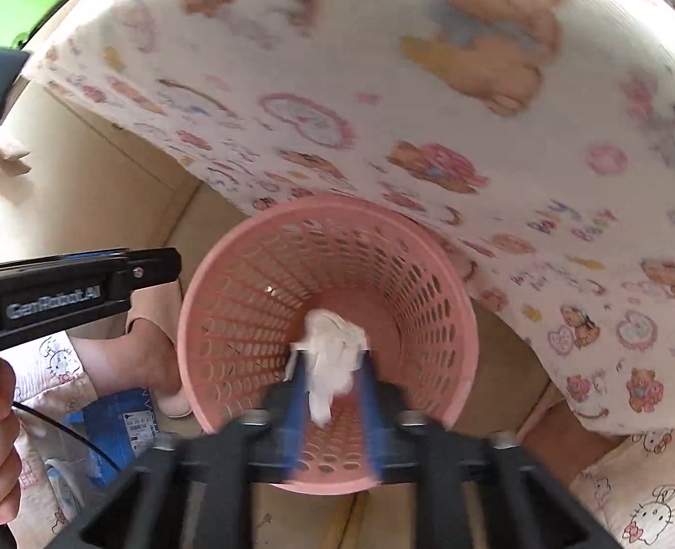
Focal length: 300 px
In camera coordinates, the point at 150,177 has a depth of 41 centimeters.
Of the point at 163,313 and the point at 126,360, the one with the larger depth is the point at 163,313.
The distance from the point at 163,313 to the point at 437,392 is 42 centimeters.
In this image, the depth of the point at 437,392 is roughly 23 centimeters.
